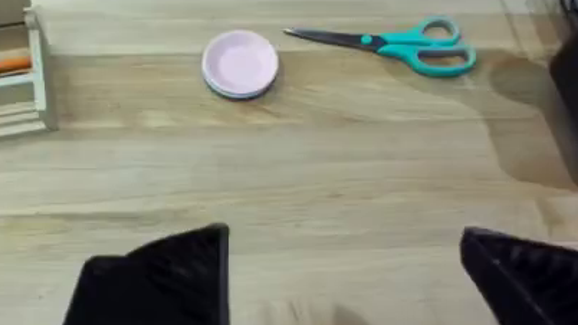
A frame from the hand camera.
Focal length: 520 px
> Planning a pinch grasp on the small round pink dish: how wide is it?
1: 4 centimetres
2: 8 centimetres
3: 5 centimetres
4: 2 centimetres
2: 8 centimetres
